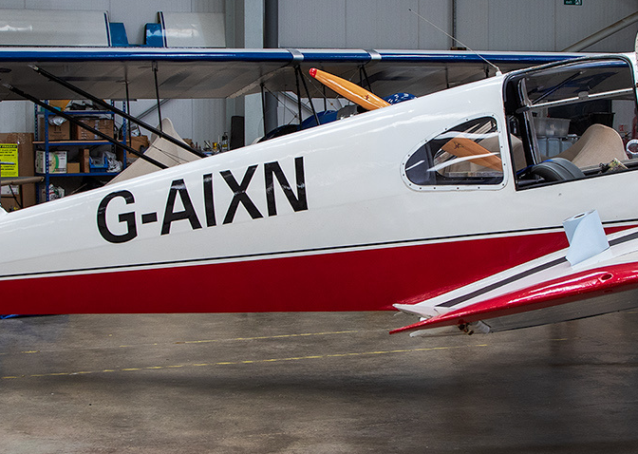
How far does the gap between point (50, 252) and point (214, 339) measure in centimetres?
254

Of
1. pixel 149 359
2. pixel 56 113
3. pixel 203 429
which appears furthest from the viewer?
pixel 56 113

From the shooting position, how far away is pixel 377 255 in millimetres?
6495

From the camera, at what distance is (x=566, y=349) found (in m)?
8.46

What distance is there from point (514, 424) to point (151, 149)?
30.5 feet

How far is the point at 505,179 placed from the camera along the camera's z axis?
6350mm

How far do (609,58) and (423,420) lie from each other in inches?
89.3

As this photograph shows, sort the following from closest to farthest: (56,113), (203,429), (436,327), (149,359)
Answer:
(436,327) → (203,429) → (149,359) → (56,113)

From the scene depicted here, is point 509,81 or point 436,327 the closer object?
point 436,327

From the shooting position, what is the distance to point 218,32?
59.3 feet

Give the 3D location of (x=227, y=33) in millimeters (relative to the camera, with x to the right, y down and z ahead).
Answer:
(-1408, -2983, 18107)

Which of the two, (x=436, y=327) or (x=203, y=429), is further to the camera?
(x=203, y=429)

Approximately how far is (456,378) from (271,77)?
6008 mm

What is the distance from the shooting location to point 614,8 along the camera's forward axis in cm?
2076

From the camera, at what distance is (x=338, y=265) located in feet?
21.5

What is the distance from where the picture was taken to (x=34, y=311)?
697 centimetres

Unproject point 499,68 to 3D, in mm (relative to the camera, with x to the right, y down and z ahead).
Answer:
(2012, -1756, 12881)

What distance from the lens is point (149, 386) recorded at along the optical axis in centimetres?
746

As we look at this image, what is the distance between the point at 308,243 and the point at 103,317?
14.8 ft

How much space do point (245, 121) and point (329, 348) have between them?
9.53 m

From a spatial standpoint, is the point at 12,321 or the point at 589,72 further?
the point at 12,321

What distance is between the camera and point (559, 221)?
20.6 feet

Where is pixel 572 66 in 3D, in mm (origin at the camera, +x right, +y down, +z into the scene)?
(1410, -892, 6409)
